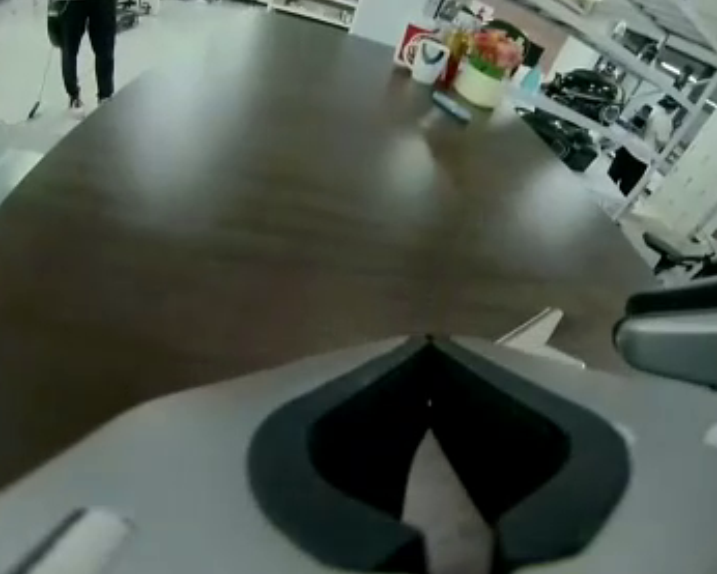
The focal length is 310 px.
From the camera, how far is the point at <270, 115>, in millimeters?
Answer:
approximately 354 millimeters
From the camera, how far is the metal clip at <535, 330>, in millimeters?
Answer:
approximately 260 millimeters
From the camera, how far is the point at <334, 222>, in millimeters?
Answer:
approximately 280 millimeters
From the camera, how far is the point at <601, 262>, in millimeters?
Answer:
approximately 348 millimeters
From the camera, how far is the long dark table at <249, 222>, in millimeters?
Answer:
approximately 255 millimeters
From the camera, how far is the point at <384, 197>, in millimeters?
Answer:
approximately 318 millimeters
